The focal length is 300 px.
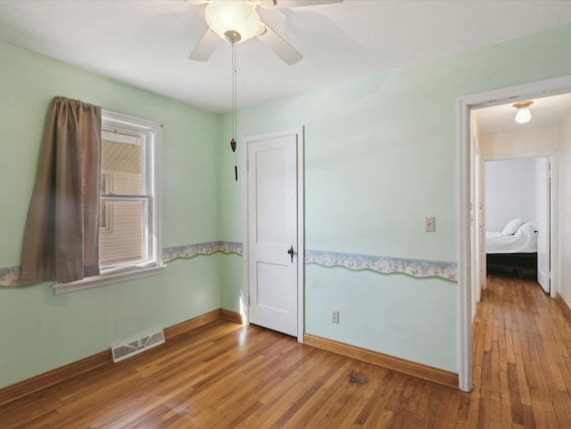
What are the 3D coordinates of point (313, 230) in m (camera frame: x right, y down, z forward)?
(0.29, 0.16, 2.99)

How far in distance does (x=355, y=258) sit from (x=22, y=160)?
274 centimetres

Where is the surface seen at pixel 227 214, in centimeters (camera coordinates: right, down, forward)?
(-71, 0, 371)

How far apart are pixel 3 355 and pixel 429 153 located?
11.3 feet

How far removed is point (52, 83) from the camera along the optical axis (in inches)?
94.7

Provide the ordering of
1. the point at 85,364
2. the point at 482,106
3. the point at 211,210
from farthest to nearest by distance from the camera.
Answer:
the point at 211,210, the point at 85,364, the point at 482,106

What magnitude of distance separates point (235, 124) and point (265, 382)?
2757 millimetres

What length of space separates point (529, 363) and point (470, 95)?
7.67 feet

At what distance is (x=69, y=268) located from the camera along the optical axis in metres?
2.39

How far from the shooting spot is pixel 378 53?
221 cm

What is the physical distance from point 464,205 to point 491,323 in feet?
7.19

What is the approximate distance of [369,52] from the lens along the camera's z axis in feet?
7.23

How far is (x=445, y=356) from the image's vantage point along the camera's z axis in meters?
2.26

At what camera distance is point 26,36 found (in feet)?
6.83

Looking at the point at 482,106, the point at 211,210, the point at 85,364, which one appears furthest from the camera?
the point at 211,210

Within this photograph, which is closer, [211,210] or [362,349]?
[362,349]

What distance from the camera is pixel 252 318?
3.49m

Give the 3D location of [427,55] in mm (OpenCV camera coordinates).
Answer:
(1095, -1215, 2232)

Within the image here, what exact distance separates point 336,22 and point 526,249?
5.82 metres

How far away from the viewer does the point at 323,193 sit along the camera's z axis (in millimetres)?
2902

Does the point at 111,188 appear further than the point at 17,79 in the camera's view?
Yes

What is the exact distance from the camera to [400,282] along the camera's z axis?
8.07 feet
